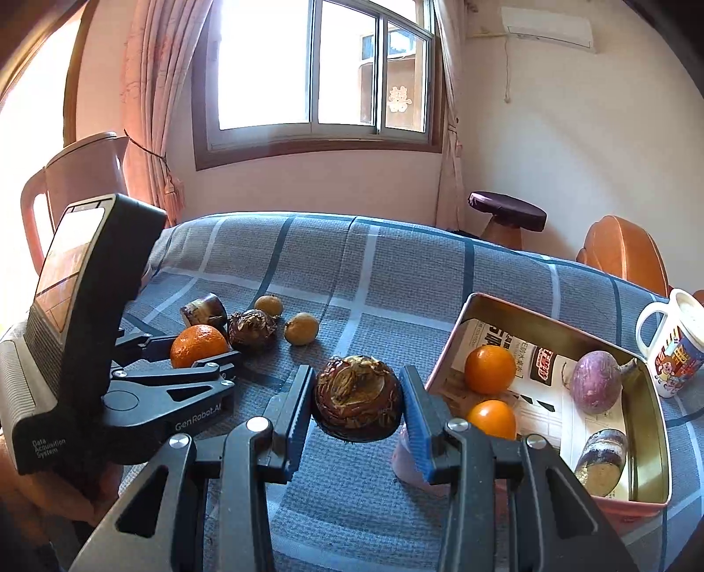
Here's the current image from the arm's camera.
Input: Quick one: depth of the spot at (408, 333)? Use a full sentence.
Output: The spot at (408, 333) sits 0.24 m from the camera.
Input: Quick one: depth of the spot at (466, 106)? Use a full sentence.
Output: The spot at (466, 106) sits 1.76 m from the camera.
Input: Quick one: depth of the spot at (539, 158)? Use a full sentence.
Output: The spot at (539, 158) sits 1.59 m from the camera.
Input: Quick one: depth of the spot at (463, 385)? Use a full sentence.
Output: The spot at (463, 385) sits 0.19 m from the camera.
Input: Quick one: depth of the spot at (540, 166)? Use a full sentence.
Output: The spot at (540, 166) sits 1.61 m from the camera.
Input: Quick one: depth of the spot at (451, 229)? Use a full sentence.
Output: The spot at (451, 229) sits 2.21 m from the camera.
